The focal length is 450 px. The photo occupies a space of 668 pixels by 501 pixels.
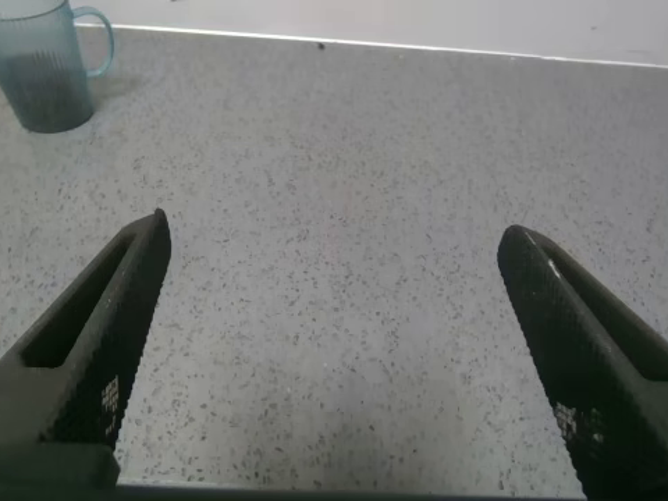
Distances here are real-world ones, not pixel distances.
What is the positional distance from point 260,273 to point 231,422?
11.2 cm

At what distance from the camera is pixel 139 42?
0.56 meters

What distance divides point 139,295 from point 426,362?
235mm

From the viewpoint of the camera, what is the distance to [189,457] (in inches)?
9.45

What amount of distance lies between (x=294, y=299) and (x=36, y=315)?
17.4 centimetres

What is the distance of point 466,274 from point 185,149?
0.28 meters

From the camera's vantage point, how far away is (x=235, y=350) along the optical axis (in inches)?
11.29

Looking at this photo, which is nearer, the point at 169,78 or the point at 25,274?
the point at 25,274

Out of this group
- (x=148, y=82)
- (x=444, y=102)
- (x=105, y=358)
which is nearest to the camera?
(x=105, y=358)

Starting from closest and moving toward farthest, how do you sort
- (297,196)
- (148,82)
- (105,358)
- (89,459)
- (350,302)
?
(89,459) < (105,358) < (350,302) < (297,196) < (148,82)

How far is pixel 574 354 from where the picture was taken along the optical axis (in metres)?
0.09

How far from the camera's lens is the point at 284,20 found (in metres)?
0.59

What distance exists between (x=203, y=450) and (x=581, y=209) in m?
0.38

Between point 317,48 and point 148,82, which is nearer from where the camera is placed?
point 148,82

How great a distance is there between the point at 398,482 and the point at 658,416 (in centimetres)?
20.1

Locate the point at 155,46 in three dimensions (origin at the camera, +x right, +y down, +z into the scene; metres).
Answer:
(-0.229, -0.261, 0.560)

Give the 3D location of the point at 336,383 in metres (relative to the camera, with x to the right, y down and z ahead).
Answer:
(0.001, 0.082, 0.280)

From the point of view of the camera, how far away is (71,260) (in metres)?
0.32

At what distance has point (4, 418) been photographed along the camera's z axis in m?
0.06

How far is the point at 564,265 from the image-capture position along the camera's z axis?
4.10 inches

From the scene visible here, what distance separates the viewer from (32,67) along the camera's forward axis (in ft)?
1.21

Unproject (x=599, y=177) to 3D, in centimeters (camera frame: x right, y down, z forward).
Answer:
(25.8, -7.1, 46.3)

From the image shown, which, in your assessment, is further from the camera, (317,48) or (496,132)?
(317,48)
